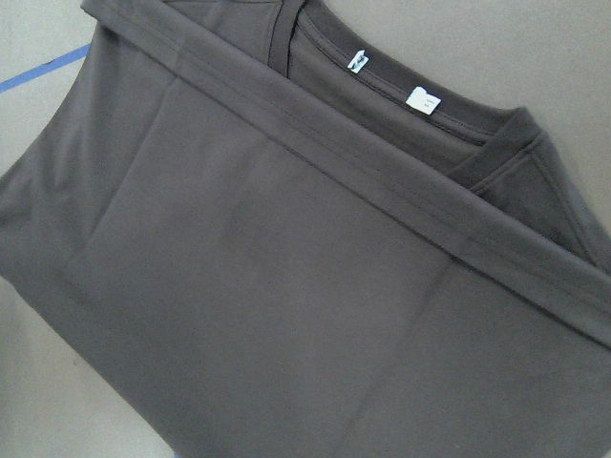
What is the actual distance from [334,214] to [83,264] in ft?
0.759

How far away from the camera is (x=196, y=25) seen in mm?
351

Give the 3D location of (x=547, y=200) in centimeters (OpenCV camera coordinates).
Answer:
(14.5, -1.6, 26.6)

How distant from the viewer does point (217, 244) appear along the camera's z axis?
345mm

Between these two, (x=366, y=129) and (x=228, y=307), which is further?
(x=228, y=307)

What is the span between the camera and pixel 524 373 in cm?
27.1

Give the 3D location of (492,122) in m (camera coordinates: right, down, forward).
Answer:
(0.116, -0.066, 0.276)

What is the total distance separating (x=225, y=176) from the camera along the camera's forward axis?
1.125ft

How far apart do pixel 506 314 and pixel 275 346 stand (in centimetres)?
16.0

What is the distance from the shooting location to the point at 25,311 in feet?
1.413

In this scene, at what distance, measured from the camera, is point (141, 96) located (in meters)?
0.376

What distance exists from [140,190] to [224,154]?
0.084 m

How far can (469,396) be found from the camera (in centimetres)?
28.1

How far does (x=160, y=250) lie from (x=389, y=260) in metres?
0.186

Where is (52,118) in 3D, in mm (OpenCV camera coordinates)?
(-237, -102, 411)

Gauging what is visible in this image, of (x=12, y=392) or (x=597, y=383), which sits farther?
(x=12, y=392)

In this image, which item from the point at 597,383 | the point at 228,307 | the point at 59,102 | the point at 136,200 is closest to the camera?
the point at 597,383

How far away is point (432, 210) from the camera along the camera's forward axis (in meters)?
0.288

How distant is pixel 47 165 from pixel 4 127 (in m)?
0.080

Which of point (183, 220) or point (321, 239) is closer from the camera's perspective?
point (321, 239)

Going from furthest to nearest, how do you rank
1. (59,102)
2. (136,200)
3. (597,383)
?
(59,102), (136,200), (597,383)

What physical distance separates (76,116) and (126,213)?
106 mm

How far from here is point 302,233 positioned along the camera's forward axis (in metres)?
0.322
